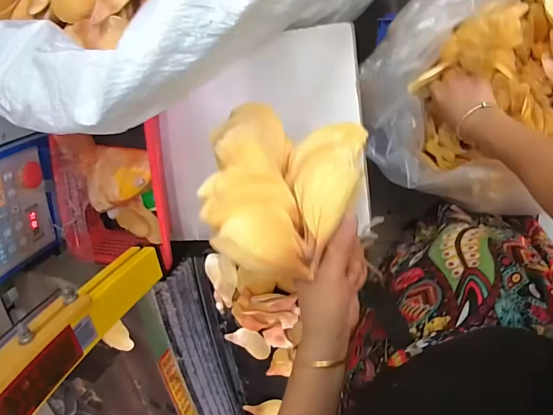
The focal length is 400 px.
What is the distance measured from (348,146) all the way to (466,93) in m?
0.245

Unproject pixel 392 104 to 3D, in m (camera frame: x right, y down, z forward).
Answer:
(0.152, -0.141, 0.514)

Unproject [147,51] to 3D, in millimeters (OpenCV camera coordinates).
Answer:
(-71, -79, 191)

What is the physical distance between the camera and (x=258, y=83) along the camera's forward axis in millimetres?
510

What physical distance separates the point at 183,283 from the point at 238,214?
316 mm

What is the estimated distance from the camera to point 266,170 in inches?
12.86

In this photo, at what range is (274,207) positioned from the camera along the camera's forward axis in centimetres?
31.5

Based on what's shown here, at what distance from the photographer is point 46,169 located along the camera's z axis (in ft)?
1.928

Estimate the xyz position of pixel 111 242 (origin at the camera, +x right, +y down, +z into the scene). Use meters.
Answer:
(-0.289, 0.055, 0.653)

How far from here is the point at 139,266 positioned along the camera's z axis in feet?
1.077

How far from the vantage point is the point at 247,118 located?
360mm

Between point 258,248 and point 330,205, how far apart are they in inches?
2.68

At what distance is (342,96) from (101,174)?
1.244 feet

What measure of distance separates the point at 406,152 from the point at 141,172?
0.376 metres

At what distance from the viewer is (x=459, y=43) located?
0.491 metres

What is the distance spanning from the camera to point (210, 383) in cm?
63.9

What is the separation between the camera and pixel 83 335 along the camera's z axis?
26.0 centimetres
